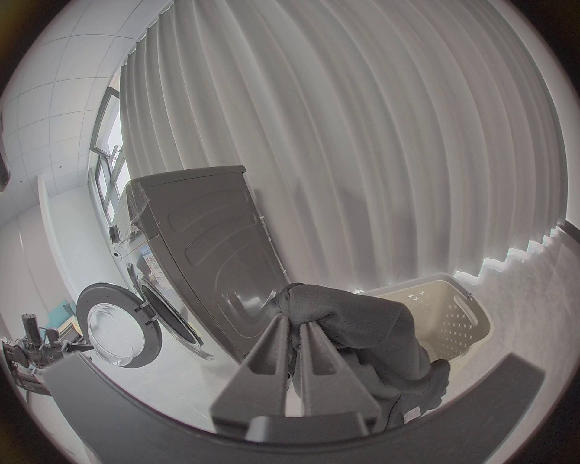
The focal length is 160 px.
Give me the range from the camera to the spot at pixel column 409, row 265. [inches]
24.5
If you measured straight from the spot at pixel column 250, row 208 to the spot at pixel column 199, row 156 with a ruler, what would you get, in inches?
20.2
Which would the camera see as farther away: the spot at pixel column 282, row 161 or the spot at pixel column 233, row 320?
spot at pixel column 282, row 161
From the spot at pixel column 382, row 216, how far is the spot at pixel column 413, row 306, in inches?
14.5
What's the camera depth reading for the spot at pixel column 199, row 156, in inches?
28.4
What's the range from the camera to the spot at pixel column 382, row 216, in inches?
23.7
